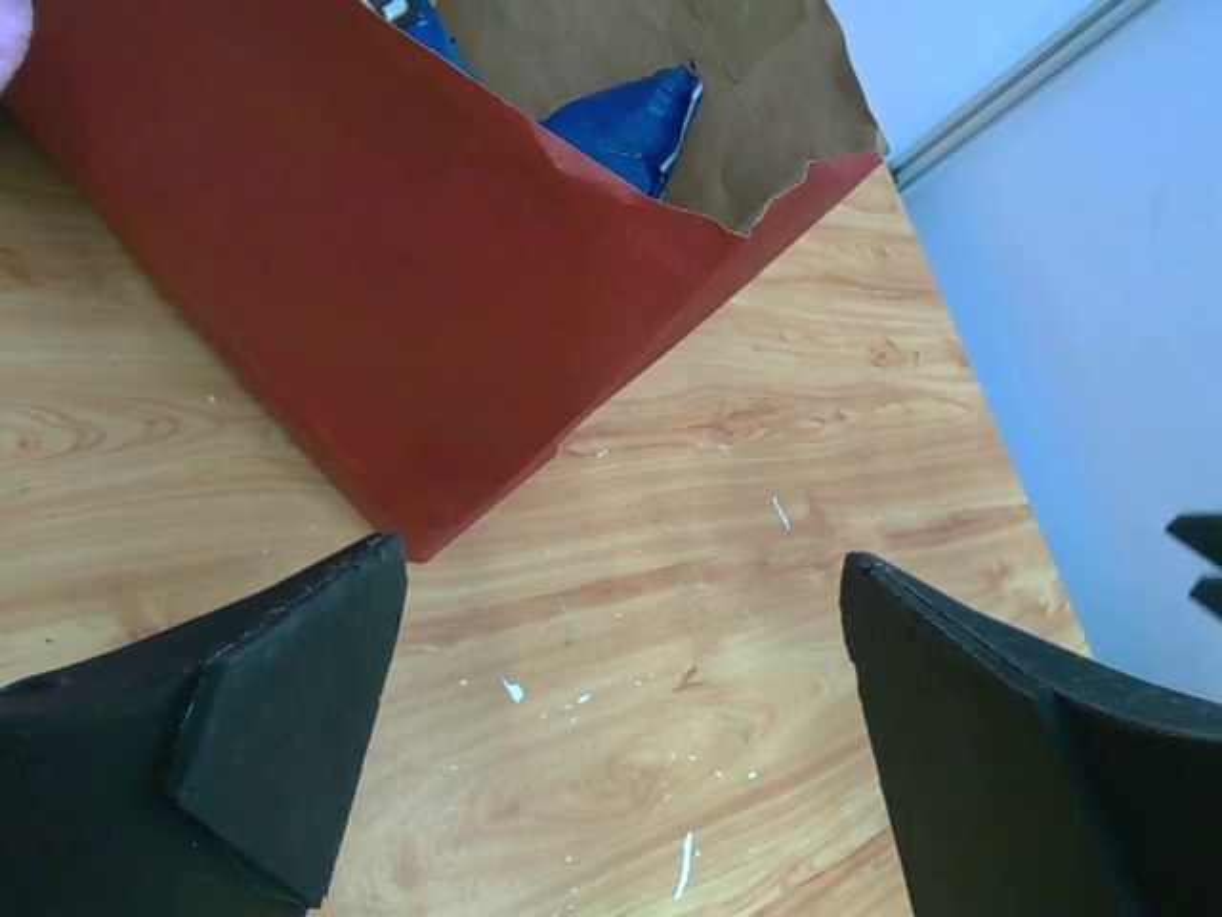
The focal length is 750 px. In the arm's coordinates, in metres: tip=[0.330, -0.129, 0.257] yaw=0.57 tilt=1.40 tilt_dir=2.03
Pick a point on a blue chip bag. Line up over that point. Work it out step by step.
Blue chip bag: pixel (631, 128)
Going straight down, the gripper lands at: (326, 721)
Offset right in the image ~ 0.029 m
Offset up in the image ~ 0.203 m
Image right, in the arm's axes = (cos(yaw), sin(yaw)) = (cos(0.57), sin(0.57)) = (0.842, 0.540)
Image up, in the arm's axes = (-sin(yaw), cos(yaw)) = (-0.540, 0.842)
Move = offset right * image right + offset up * image up = 0.029 * (0.842, 0.540) + 0.203 * (-0.540, 0.842) = (-0.085, 0.187) m
New position = tip + move = (0.330, -0.129) + (-0.085, 0.187) = (0.245, 0.058) m
Length of the move = sqrt((-0.085)**2 + 0.187**2) = 0.205 m
Lined up to begin with (within 0.02 m)? 0.205 >= 0.02, so no
